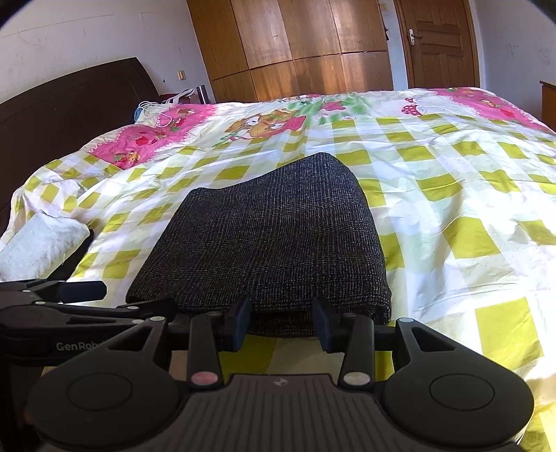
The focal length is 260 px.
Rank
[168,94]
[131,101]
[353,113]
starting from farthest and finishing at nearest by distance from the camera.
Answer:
1. [168,94]
2. [131,101]
3. [353,113]

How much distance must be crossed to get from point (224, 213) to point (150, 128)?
3.379ft

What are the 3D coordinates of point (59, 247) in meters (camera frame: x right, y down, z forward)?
(-0.378, 0.010, 0.325)

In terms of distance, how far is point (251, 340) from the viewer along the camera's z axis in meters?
0.189

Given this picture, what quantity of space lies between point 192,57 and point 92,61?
1176 mm

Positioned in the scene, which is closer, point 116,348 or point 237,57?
point 116,348

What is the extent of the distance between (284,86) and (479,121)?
2.003m

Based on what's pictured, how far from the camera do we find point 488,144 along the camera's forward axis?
34.1 centimetres

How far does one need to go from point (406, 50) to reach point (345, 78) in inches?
37.02

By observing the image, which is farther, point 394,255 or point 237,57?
point 237,57

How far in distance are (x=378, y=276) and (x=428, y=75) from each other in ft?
9.859

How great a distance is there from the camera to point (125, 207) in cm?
46.8

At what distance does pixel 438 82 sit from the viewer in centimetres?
203.7

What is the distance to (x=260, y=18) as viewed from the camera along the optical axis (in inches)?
64.32

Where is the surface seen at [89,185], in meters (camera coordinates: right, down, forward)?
(-0.588, -0.173, 0.628)

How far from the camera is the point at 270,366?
16.8cm

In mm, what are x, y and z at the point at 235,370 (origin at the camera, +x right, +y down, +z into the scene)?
(-32, 94, 171)

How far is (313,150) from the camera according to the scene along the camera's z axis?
0.460m

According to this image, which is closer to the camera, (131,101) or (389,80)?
(131,101)

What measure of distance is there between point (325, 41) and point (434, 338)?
2391mm

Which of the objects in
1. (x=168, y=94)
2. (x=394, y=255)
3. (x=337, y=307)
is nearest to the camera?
(x=337, y=307)

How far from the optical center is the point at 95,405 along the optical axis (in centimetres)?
3.8

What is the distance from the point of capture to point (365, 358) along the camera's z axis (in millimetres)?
64
